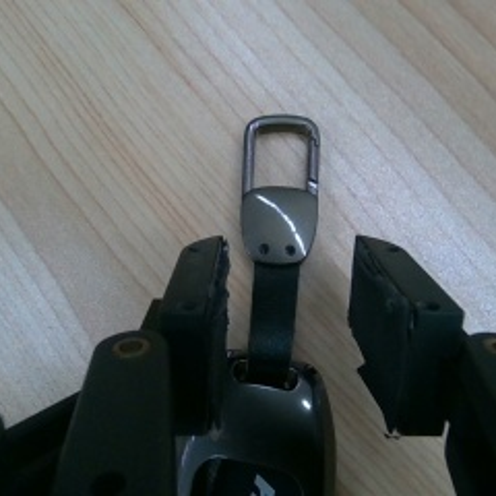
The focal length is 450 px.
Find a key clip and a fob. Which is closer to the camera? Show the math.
Key clip: pixel (277, 207), depth ≈ 11.9 cm
Fob: pixel (263, 455), depth ≈ 8.8 cm
Depths: 8.8 < 11.9
Closer to the camera: fob
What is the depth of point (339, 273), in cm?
12.5
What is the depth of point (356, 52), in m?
0.132
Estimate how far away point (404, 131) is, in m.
0.128
